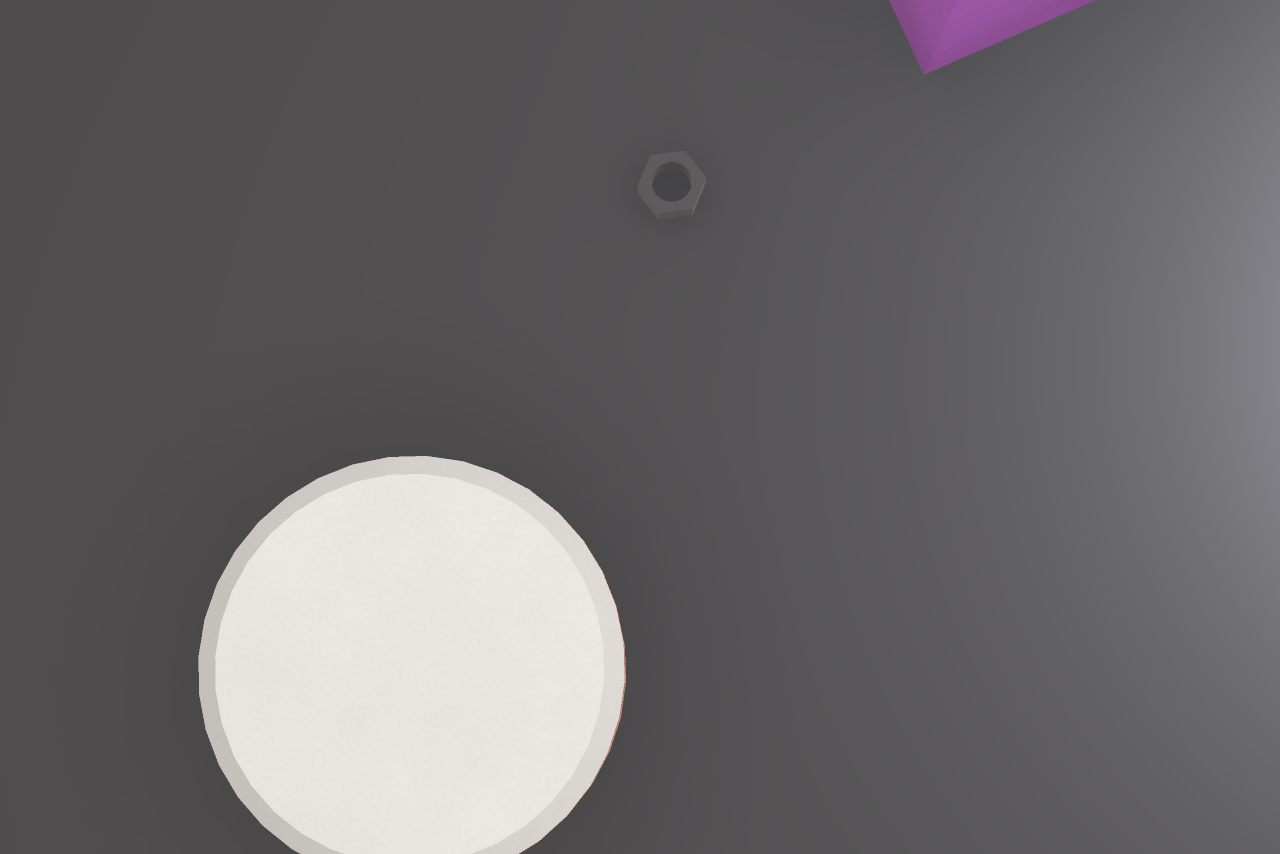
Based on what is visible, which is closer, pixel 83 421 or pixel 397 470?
pixel 397 470

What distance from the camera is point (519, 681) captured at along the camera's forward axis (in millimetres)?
483

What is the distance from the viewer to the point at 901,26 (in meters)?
0.535

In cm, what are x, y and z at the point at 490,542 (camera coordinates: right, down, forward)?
(-3.0, 2.3, 48.6)

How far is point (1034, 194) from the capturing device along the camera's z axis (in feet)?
1.740

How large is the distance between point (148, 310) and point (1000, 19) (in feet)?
0.629

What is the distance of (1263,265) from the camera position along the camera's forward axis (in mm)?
528

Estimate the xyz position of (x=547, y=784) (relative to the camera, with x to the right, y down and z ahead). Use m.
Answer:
(-0.018, 0.070, 0.481)

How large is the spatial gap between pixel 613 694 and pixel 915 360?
10.2 cm

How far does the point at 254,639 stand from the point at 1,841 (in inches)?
3.12

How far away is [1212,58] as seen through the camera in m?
0.534

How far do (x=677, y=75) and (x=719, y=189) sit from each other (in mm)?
27

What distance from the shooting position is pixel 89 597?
0.520 metres

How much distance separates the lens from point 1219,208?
530mm

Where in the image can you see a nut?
(675, 163)

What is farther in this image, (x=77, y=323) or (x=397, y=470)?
(x=77, y=323)

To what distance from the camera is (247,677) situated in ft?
1.585
